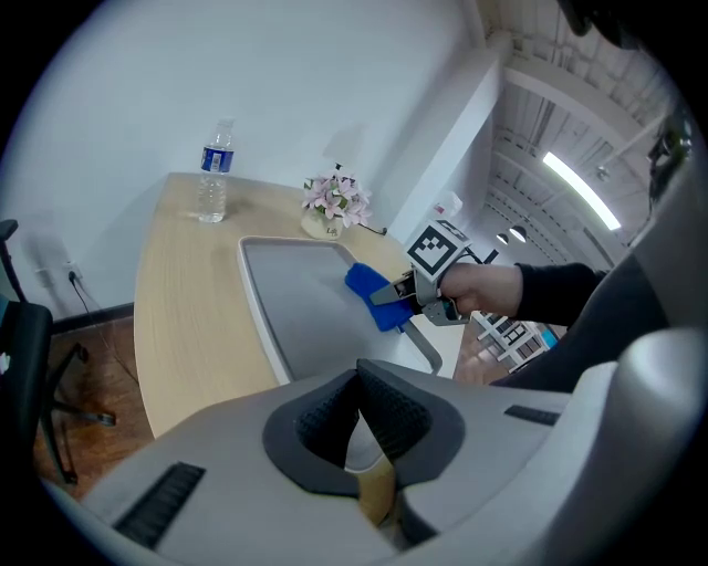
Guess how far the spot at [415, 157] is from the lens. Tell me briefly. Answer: About 1.058 m from the camera.
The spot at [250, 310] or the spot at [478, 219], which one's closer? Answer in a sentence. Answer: The spot at [250, 310] is in front.
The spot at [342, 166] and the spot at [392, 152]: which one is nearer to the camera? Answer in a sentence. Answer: It looks like the spot at [342, 166] is nearer.
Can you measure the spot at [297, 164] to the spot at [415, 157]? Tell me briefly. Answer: approx 0.897 m
